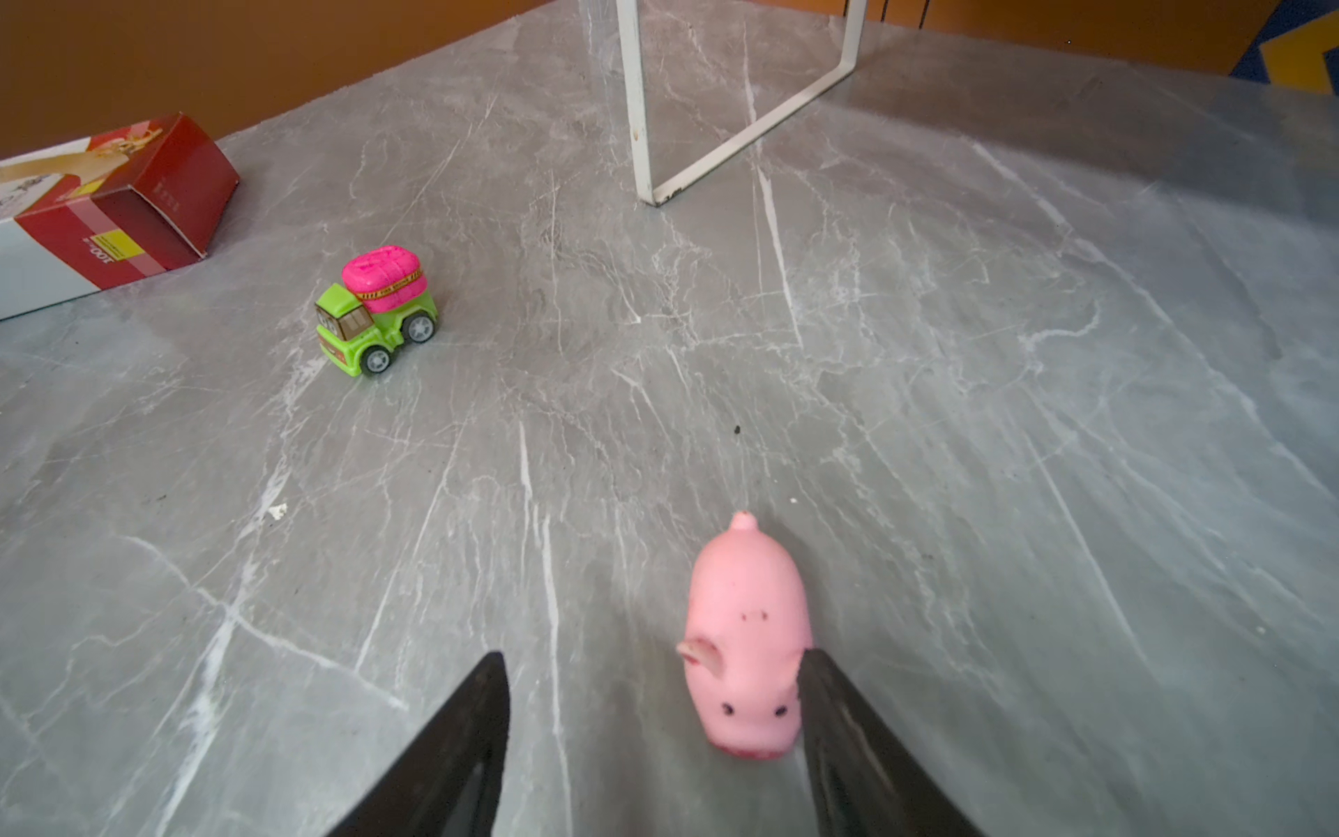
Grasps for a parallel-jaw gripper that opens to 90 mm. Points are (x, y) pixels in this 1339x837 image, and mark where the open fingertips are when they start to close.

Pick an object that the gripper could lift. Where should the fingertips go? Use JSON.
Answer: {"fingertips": [[296, 369], [466, 282]]}

